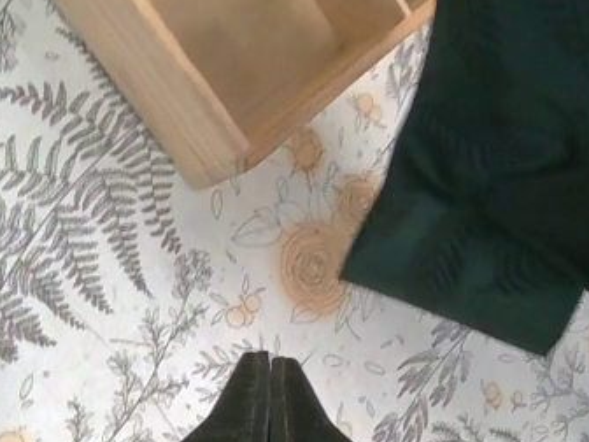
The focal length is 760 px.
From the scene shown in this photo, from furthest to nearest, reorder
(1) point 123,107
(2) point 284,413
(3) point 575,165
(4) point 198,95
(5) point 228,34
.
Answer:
(5) point 228,34
(1) point 123,107
(4) point 198,95
(3) point 575,165
(2) point 284,413

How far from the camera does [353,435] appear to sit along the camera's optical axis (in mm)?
349

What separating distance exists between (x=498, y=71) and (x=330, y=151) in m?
0.17

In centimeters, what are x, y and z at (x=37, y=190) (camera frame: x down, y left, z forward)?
(-1.1, 9.8, 28.8)

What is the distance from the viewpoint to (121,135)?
12.19 inches

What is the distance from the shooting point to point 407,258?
227 mm

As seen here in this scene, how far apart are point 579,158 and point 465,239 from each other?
0.129ft

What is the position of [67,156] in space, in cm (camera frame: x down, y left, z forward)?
(-2.5, 8.9, 29.6)

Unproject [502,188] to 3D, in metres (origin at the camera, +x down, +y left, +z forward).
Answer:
(-0.009, -0.059, 0.215)

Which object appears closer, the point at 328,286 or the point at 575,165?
the point at 575,165

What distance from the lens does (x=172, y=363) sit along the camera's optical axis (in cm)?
30.6

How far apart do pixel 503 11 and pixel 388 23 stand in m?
0.15

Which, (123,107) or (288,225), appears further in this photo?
(288,225)

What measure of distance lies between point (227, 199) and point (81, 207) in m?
0.07

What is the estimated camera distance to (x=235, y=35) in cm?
34.3

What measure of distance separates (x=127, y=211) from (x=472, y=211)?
147 mm

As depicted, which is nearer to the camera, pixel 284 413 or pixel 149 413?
pixel 284 413

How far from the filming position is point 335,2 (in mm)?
362

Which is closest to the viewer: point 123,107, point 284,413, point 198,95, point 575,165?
point 284,413

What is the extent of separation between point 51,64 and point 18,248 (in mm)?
74

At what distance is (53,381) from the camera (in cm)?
28.0

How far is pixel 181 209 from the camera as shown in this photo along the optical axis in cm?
32.0

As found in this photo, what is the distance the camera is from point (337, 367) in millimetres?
349
